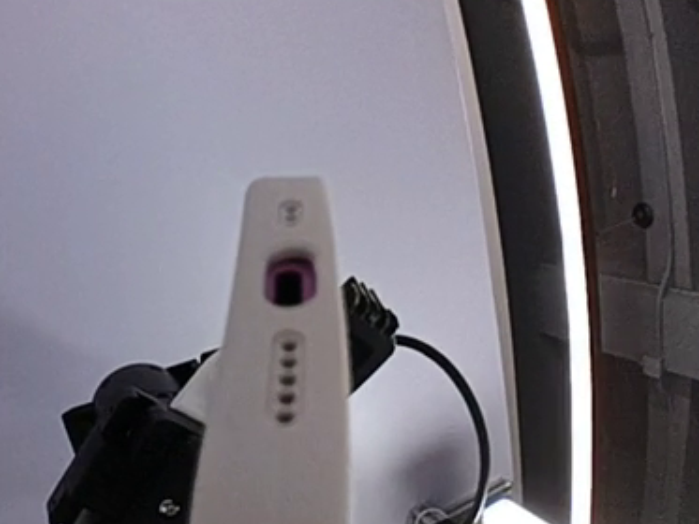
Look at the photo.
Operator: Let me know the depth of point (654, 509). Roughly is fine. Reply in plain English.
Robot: Point (654, 509) has a depth from the camera of 271 centimetres.
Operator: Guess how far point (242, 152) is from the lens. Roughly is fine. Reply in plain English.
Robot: The distance from the camera to point (242, 152) is 77 centimetres.
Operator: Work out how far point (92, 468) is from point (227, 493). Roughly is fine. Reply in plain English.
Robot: Measured in 3D, the distance from point (92, 468) to point (227, 493) is 17 centimetres.
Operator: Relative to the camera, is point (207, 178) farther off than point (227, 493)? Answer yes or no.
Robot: yes
